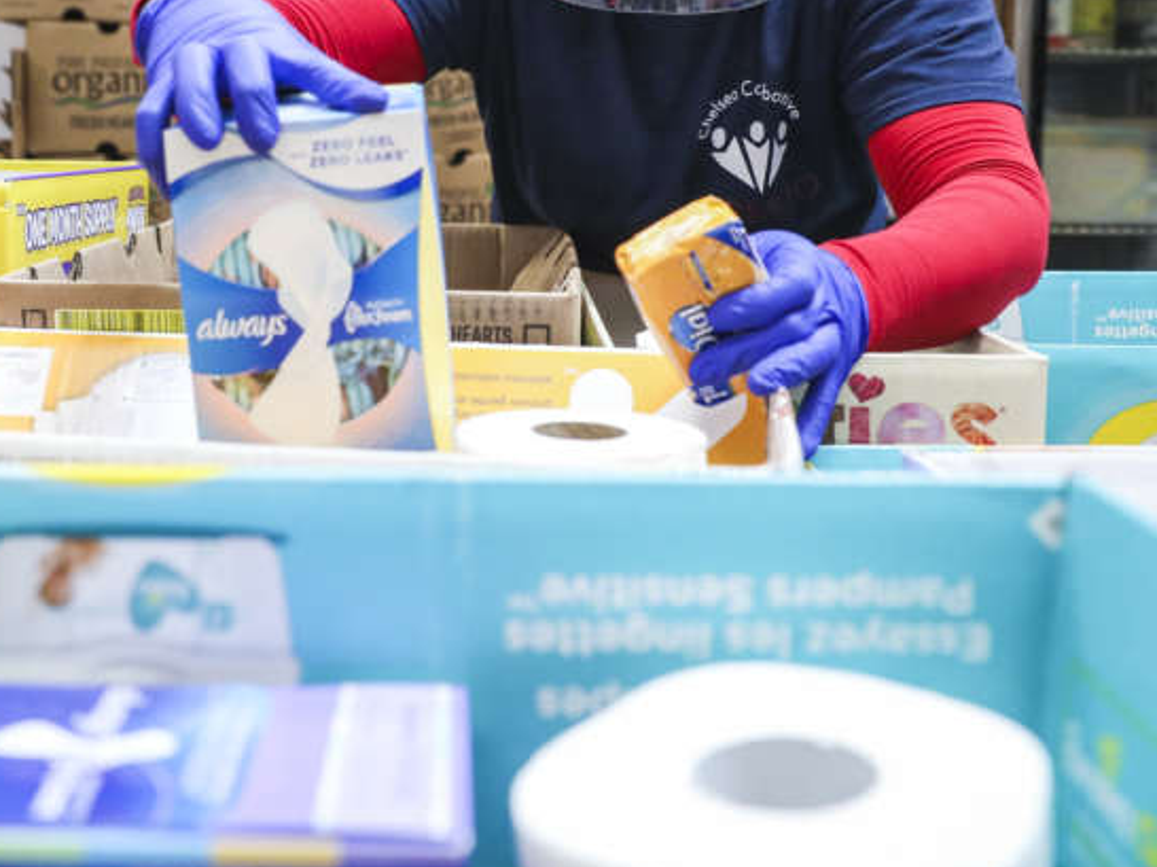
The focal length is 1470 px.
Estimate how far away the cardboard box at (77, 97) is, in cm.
304.9
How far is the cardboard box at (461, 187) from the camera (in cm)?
302.3
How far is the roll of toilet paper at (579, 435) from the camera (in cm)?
84.5
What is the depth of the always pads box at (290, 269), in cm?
85.3
